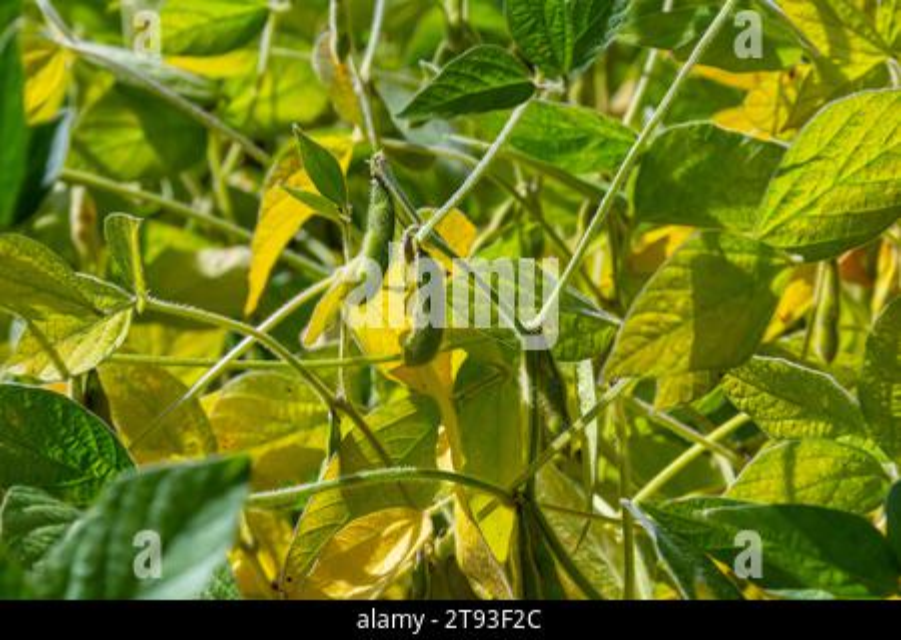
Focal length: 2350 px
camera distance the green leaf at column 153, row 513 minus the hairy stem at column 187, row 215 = -479 millimeters
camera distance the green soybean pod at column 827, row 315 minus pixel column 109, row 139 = -234 millimeters
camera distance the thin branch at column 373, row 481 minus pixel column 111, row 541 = 143 millimeters
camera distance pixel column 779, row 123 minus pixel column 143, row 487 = 329 millimeters
